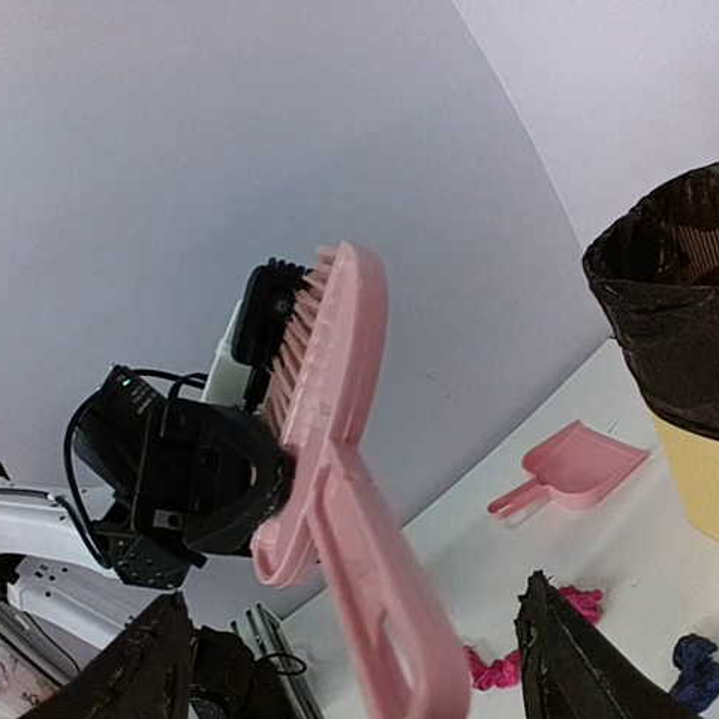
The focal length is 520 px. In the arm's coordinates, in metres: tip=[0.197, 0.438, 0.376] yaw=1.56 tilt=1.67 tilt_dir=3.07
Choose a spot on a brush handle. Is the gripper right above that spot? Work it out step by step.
Brush handle: pixel (382, 599)
Spot straight below the gripper: below the picture
Offset right in the picture: about 0.007 m
Offset up in the picture: about 0.005 m
Picture right, in the arm's axes = (cos(yaw), sin(yaw)) = (cos(1.56), sin(1.56)) = (0.011, 1.000)
Picture up, in the arm's axes = (-sin(yaw), cos(yaw)) = (-1.000, 0.011)
Move = offset right * picture right + offset up * picture up = 0.007 * (0.011, 1.000) + 0.005 * (-1.000, 0.011) = (-0.005, 0.007) m
Goal = tip + move = (0.197, 0.438) + (-0.005, 0.007) = (0.192, 0.445) m
Length of the move = sqrt((-0.005)^2 + 0.007^2) = 0.009 m
Lined up (within 0.02 m)? 0.009 < 0.02, so yes
